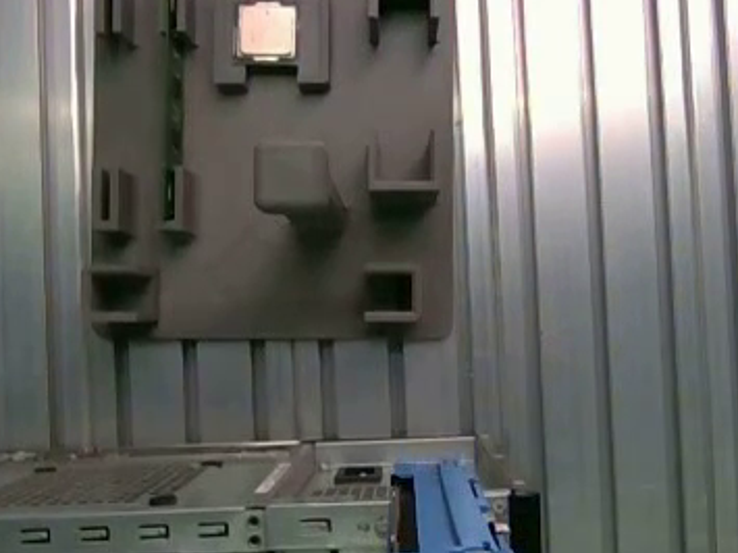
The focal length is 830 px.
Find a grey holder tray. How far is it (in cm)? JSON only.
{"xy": [271, 196], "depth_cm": 33.2}
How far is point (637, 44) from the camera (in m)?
0.482
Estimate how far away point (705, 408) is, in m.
0.475
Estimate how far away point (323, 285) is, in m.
0.469
